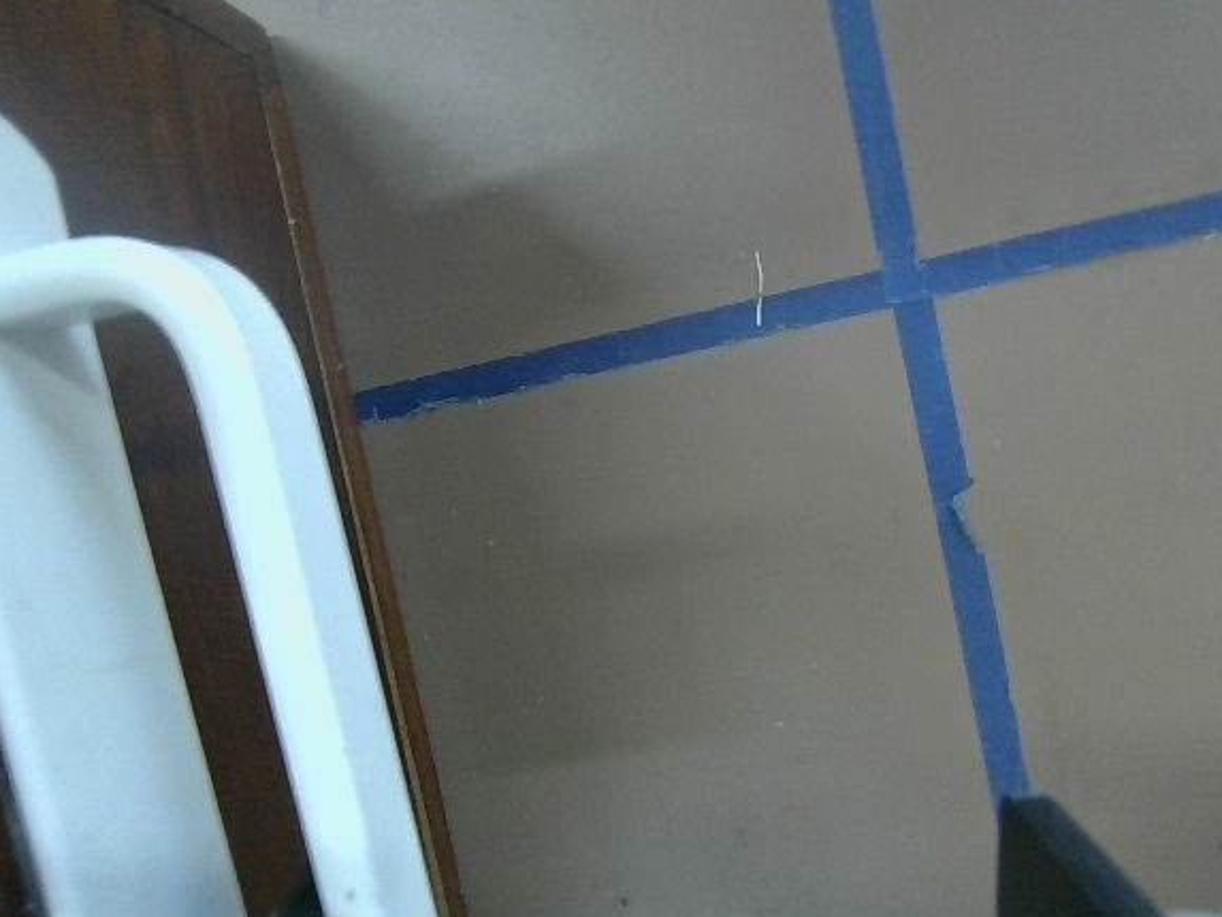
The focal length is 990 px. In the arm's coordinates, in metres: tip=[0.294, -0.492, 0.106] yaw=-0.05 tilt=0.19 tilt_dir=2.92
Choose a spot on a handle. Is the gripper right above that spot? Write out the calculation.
Handle: at (248, 589)
Going straight down, the gripper lands at: (738, 652)
Gap right in the picture ≈ -0.042 m
Gap up in the picture ≈ 0.049 m
Picture right, in the arm's axes = (cos(yaw), sin(yaw)) = (cos(-0.05), sin(-0.05)) = (0.999, -0.050)
Picture up, in the arm's axes = (-sin(yaw), cos(yaw)) = (0.050, 0.999)
Move = gap right × picture right + gap up × picture up = -0.042 × (0.999, -0.050) + 0.049 × (0.050, 0.999) = (-0.040, 0.051) m
Target = tip + move = (0.294, -0.492) + (-0.040, 0.051) = (0.254, -0.441) m
Distance to move = √((-0.040)² + 0.051²) = 0.065 m
Lined up (within 0.02 m)? 0.065 ≥ 0.02, so no
